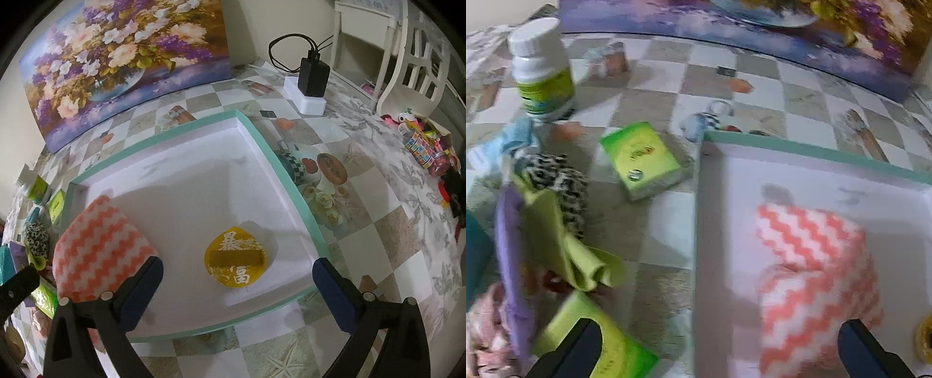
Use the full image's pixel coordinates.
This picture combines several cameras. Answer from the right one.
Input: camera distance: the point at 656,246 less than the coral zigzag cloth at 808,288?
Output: no
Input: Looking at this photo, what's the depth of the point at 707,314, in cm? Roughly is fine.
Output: about 19 centimeters
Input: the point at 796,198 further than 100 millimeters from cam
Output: yes
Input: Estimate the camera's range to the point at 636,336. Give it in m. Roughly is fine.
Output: about 0.18 meters
